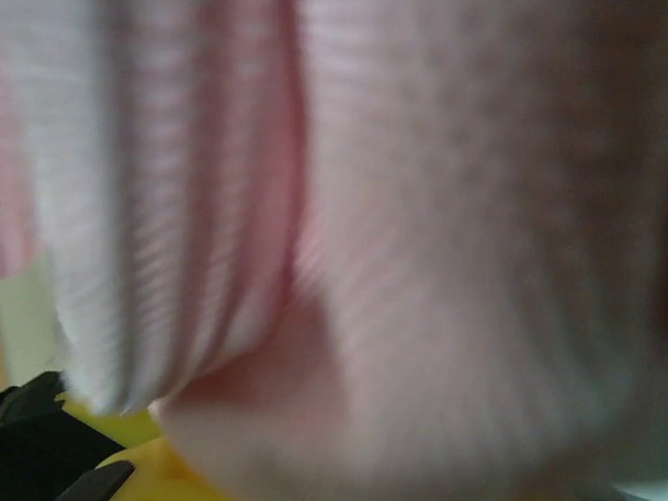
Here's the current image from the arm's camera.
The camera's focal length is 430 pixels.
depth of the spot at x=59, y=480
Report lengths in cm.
13.8 cm.
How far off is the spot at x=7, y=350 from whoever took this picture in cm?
60.8 cm.
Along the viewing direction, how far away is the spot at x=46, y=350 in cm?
63.5 cm.
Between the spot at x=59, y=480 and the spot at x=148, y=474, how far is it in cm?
10.9 cm.
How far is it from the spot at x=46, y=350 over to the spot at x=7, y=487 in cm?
61.9 cm.
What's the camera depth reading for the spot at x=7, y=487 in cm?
12.2 cm.
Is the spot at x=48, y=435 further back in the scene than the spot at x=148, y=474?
Yes.
